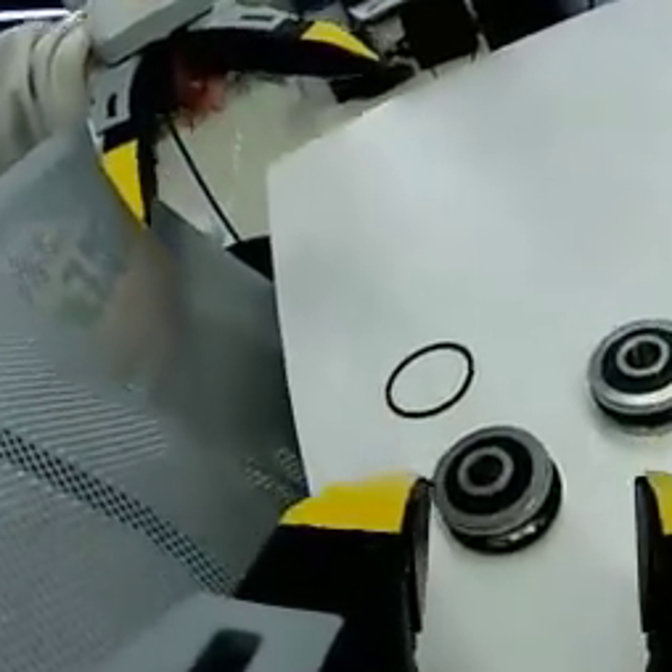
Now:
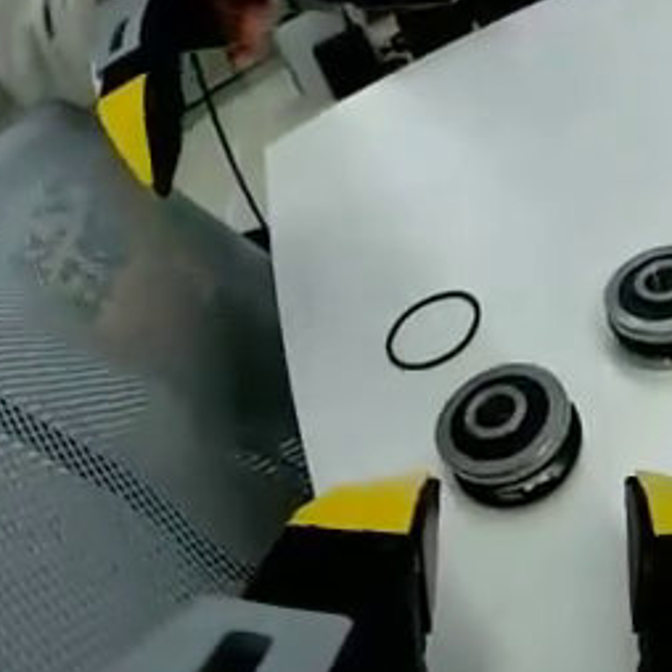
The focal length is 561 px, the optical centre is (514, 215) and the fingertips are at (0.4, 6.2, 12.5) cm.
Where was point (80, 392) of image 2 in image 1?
[94, 426]
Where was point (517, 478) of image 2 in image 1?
[504, 530]
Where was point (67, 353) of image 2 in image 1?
[82, 390]
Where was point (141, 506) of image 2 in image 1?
[154, 533]
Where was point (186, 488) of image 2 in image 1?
[192, 512]
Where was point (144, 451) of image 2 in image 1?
[153, 479]
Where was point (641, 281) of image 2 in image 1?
[622, 356]
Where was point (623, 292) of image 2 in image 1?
[605, 364]
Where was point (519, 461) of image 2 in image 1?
[506, 516]
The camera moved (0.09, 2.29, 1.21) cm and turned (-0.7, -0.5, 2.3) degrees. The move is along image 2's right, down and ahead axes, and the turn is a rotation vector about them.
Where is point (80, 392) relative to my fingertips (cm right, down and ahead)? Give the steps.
In image 1: (94, 426)
Lens distortion: too large to triangulate
Estimated depth ≈ 15.2 cm
Right of the camera ≈ -15.9 cm
Down from the camera ≈ 6.5 cm
From the fingertips = (right, down, depth) − fingertips = (-15.9, 6.5, 15.2) − (0.4, 6.2, 12.5) = (-16.3, 0.3, 2.7) cm
Would closing now pinch that exact spot? no
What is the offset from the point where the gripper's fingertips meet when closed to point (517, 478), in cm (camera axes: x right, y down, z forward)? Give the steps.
In image 1: (504, 530)
Lens distortion: too large to triangulate
Estimated depth ≈ 14.1 cm
Right of the camera ≈ 0.1 cm
Down from the camera ≈ 7.2 cm
From the fingertips = (right, down, depth) − fingertips = (0.1, 7.2, 14.1) − (0.4, 6.2, 12.5) = (-0.3, 1.0, 1.6) cm
Would closing now pinch that exact spot? no
